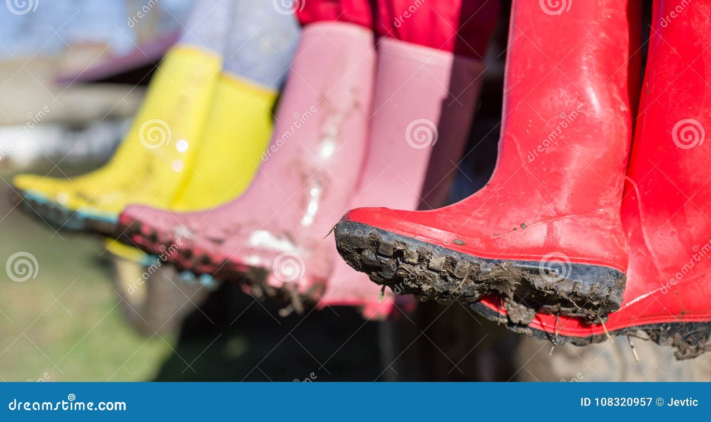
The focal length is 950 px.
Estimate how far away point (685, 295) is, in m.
0.700
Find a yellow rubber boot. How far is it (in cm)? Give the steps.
Location: (138, 151)
Endpoints: (60, 226), (220, 67)
Size in the image = sqrt((220 - 60)^2 + (226 - 67)^2) = 226 px
Real size: about 22.5 cm
Depth = focal length * real size / size in the image = 950 * 22.5 / 226 = 94.6 cm
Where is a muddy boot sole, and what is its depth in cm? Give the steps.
Location: (477, 275)
Endpoints: (336, 247), (620, 300)
Size in the image = sqrt((620 - 336)^2 + (300 - 247)^2) = 289 px
Real size: about 19.7 cm
Depth = focal length * real size / size in the image = 950 * 19.7 / 289 = 64.8 cm
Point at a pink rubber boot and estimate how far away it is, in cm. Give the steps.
Location: (286, 175)
Endpoints: (215, 275), (371, 32)
Size in the image = sqrt((371 - 215)^2 + (275 - 32)^2) = 289 px
Real size: about 25.6 cm
Depth = focal length * real size / size in the image = 950 * 25.6 / 289 = 84.2 cm
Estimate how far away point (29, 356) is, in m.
1.272
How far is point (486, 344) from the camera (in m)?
1.001
